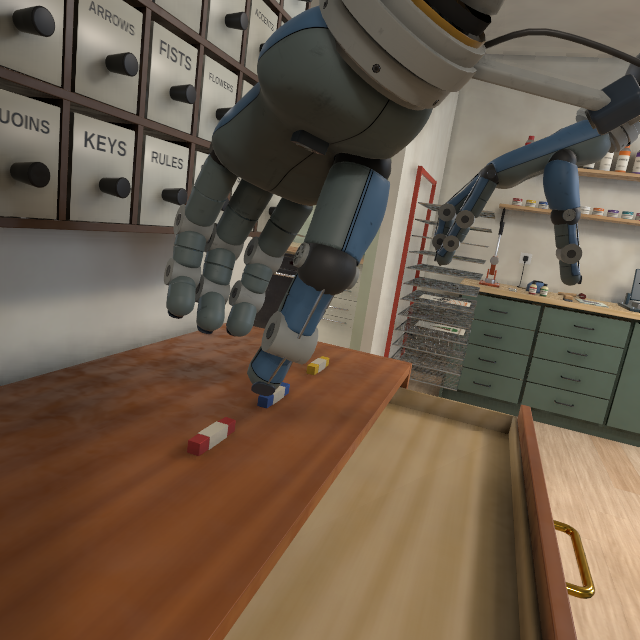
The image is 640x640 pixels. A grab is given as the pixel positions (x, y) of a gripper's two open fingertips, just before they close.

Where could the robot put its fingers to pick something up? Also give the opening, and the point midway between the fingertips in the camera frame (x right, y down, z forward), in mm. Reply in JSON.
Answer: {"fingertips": [[184, 432], [234, 449]], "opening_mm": 60, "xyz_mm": [-115, 125, 501]}

